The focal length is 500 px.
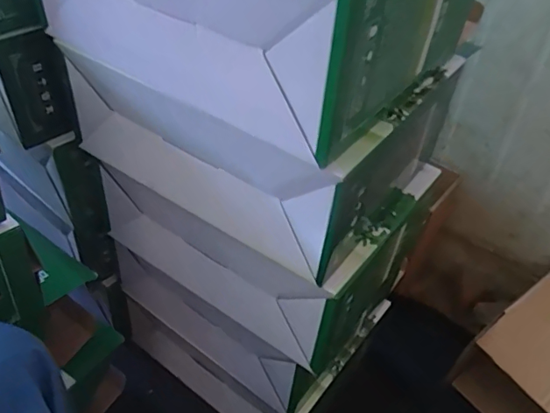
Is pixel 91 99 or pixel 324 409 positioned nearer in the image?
pixel 91 99

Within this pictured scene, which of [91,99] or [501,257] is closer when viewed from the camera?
[91,99]

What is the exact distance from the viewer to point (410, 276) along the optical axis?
103.8cm

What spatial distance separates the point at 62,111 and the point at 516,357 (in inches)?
28.04

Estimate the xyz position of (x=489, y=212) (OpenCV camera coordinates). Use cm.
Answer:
(39.1, 1.0, 92.0)

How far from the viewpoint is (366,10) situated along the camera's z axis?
315mm

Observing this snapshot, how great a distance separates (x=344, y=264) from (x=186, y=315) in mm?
324

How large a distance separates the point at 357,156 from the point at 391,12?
11.0 centimetres

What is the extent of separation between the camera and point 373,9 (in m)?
0.322

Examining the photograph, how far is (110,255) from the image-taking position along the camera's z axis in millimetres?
787

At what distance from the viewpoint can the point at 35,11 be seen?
52.3 centimetres

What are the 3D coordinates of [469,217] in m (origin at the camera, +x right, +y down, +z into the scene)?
(0.363, 0.020, 0.939)

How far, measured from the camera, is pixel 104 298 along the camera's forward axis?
0.845 meters

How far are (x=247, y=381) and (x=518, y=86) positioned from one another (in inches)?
24.64

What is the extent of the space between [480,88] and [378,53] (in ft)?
1.829

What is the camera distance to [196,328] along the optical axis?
738mm

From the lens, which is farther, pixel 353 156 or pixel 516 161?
pixel 516 161

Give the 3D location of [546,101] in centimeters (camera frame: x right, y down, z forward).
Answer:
(42.8, -16.6, 79.2)

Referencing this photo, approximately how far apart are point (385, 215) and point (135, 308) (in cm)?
48.8

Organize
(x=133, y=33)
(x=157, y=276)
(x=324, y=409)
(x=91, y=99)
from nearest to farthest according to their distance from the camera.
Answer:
(x=133, y=33) < (x=91, y=99) < (x=157, y=276) < (x=324, y=409)

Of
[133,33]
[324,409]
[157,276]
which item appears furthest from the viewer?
[324,409]

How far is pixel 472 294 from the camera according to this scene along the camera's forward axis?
0.989m

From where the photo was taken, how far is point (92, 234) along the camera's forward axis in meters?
0.748
